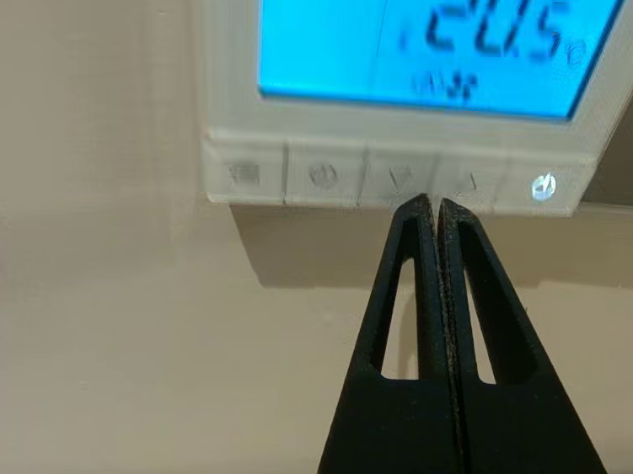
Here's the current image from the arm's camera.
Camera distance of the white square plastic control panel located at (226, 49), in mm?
Approx. 102 millimetres

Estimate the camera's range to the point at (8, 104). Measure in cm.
Approx. 12.3 centimetres

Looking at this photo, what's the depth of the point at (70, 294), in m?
Approx. 0.161 metres

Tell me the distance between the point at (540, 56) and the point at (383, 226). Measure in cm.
Approx. 6.2 centimetres

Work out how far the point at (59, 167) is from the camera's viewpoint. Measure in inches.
Approx. 5.3 inches

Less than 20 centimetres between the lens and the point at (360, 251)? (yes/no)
Yes

